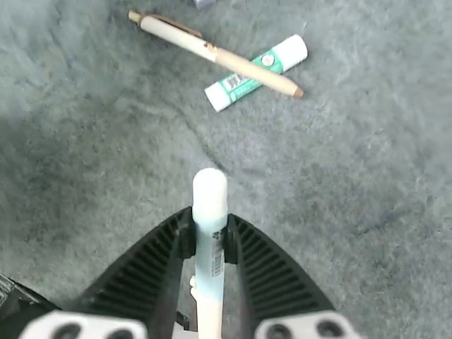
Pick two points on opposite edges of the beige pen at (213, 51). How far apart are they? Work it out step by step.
True size ~ 14.7 cm
Endpoints: (129, 12), (303, 93)
Size in the image = sqrt((303 - 129)**2 + (93 - 12)**2) = 192 px
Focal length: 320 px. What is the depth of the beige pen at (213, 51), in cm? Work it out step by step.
Depth = focal length * true size / size in the image = 320 * 14.7 / 192 = 24.5 cm
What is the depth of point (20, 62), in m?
0.247
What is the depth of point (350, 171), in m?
0.261
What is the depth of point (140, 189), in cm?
25.6
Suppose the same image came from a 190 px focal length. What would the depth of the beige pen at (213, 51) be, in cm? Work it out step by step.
Depth = focal length * true size / size in the image = 190 * 14.7 / 192 = 14.5 cm
